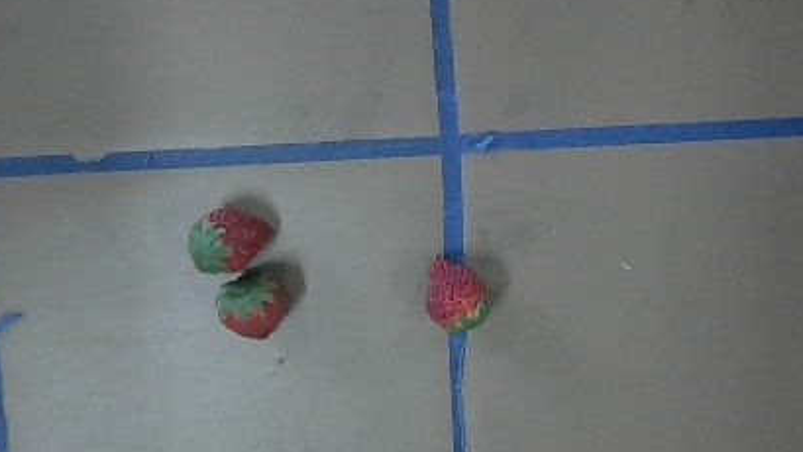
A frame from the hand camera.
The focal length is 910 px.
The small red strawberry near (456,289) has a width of 2.8cm.
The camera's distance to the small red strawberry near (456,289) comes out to 44.8cm.
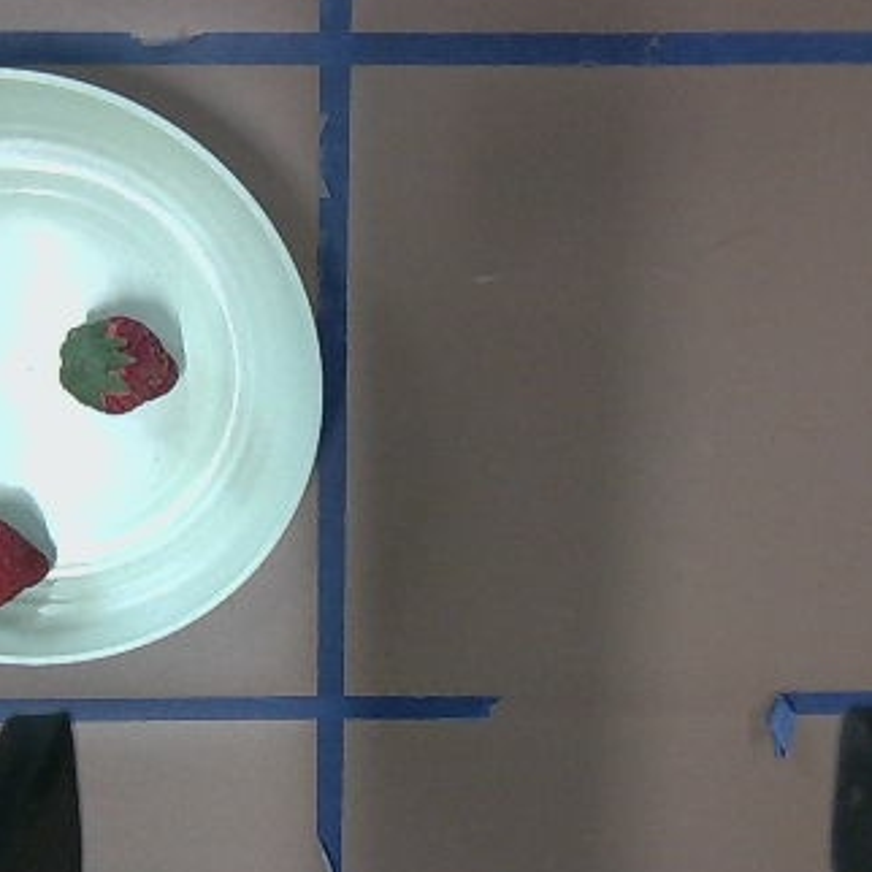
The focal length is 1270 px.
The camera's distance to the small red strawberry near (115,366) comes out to 40.0cm.
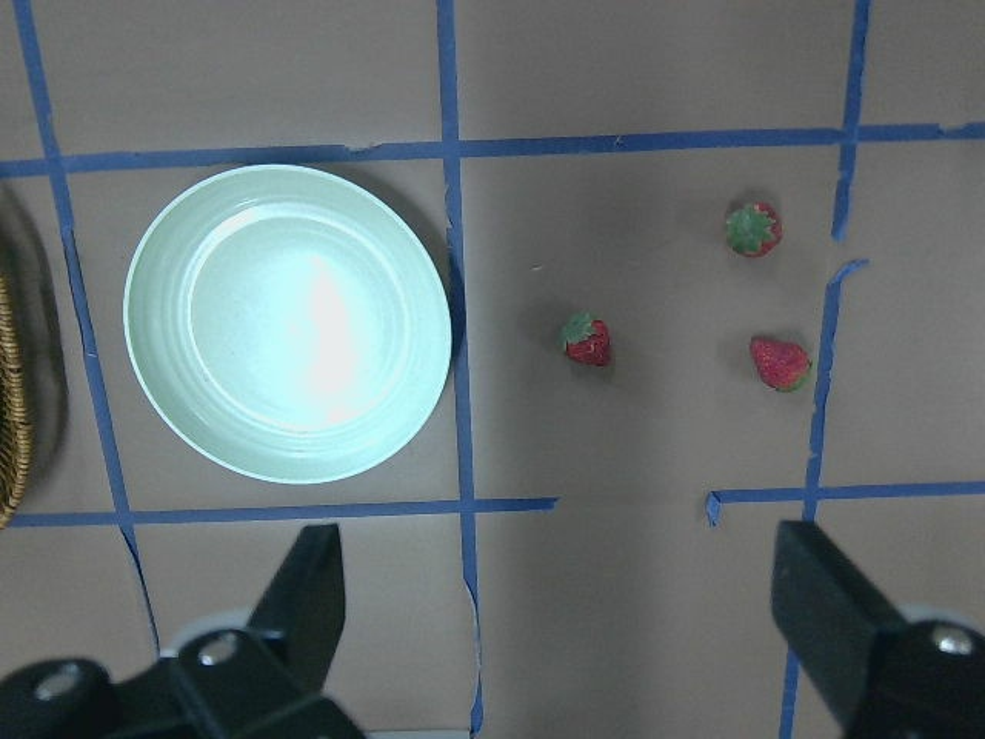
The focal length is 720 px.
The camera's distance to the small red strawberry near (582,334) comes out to 45.9cm.
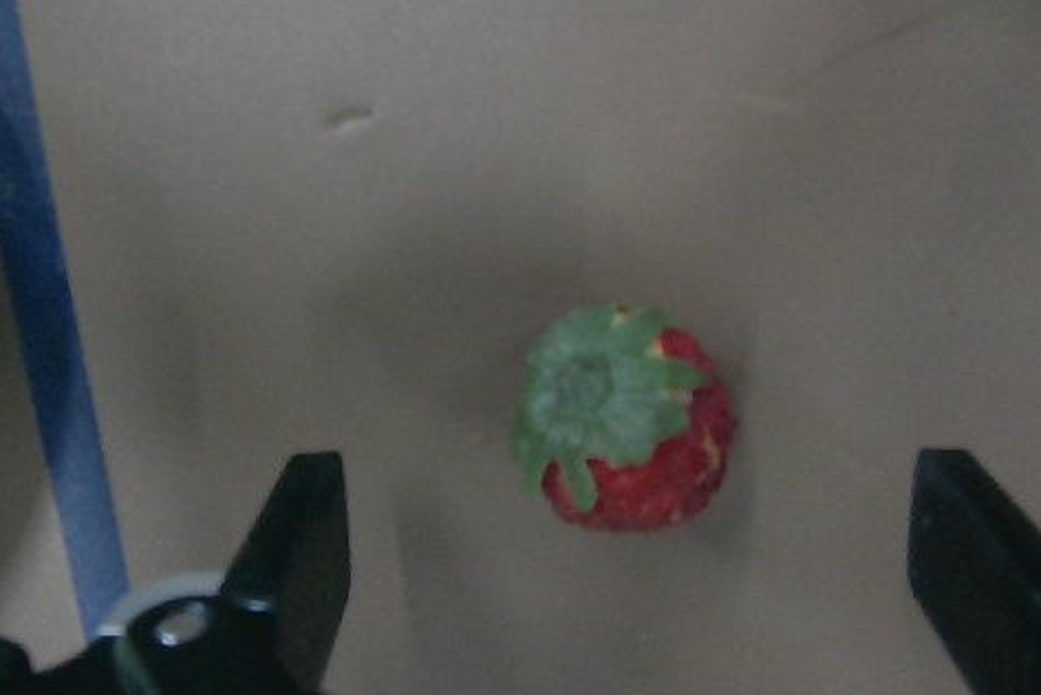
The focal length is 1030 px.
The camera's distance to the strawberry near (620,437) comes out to 14.2cm.
